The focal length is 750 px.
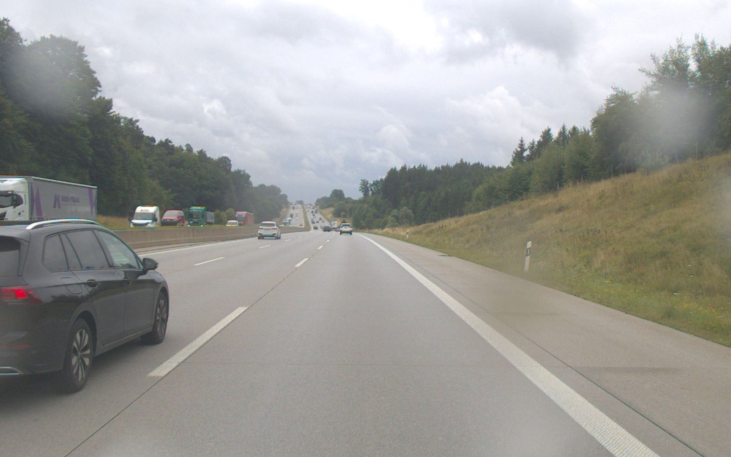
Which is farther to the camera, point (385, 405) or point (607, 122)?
point (607, 122)

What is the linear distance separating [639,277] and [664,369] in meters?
15.1

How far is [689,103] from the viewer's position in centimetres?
5753

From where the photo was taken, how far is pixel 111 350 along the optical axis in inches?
292

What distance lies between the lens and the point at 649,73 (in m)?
63.6

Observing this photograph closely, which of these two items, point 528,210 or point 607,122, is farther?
point 607,122

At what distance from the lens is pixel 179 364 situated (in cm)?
806

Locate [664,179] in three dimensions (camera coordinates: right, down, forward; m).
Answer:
(16.73, -2.61, 41.54)

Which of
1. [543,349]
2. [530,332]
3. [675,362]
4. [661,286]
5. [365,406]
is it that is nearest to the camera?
[365,406]

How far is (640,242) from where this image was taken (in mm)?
27821

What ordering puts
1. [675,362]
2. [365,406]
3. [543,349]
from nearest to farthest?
[365,406] → [675,362] → [543,349]

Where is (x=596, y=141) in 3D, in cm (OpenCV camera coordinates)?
(2126, -765, 6846)

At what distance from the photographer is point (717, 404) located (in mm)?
6457

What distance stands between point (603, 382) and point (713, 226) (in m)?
19.8

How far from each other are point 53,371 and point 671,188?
32.9m

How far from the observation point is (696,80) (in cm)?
5561

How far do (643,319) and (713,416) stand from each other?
6.36 m

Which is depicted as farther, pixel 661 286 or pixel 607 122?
pixel 607 122

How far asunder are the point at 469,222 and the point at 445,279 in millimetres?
53902

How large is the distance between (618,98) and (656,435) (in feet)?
200

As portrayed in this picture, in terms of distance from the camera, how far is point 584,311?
13441 mm

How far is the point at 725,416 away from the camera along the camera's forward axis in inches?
242

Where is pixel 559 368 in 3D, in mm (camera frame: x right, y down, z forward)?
(2111, 1446, 8123)
